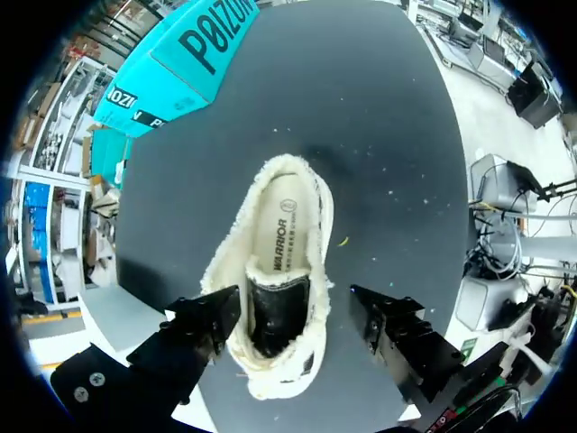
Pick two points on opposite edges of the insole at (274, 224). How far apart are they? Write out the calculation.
Physical size ≈ 4.3 cm
Edges: (256, 224), (308, 225)
Size in pixels = √((308 - 256)² + (225 - 224)²) = 52 px
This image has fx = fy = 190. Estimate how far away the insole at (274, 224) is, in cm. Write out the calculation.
Distance from the camera = focal length × physical size / size in pixels = 190 × 4.3 / 52 = 15.7 cm
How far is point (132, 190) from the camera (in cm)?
31.0
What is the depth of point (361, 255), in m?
0.186
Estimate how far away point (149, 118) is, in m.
0.257
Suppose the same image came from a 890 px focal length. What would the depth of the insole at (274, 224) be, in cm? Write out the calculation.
Distance from the camera = focal length × physical size / size in pixels = 890 × 4.3 / 52 = 73.6 cm
